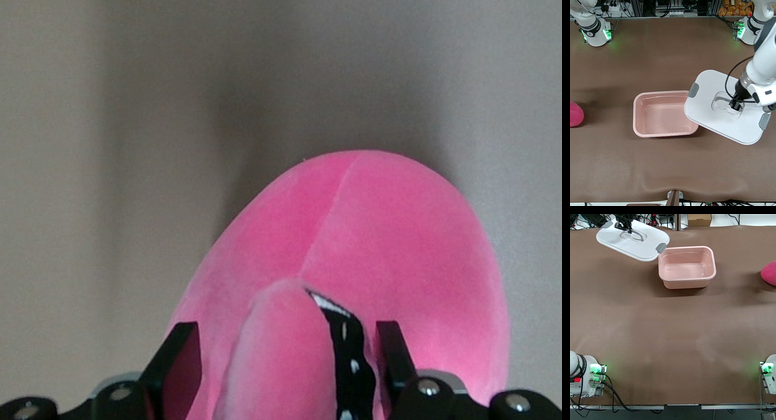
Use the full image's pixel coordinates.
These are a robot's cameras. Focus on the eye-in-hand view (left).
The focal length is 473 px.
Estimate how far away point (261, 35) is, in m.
0.295
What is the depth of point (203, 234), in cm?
30.1
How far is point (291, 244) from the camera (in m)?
0.175
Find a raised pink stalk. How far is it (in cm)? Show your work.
Pixel: (273, 363)
Opposite edges: (228, 369), (333, 369)
Size in pixels = 333 - 228 = 105 px
Actual size ≈ 2.7 cm
Depth = focal length · actual size / size in pixels = 473 · 2.7 / 105 = 12.2 cm
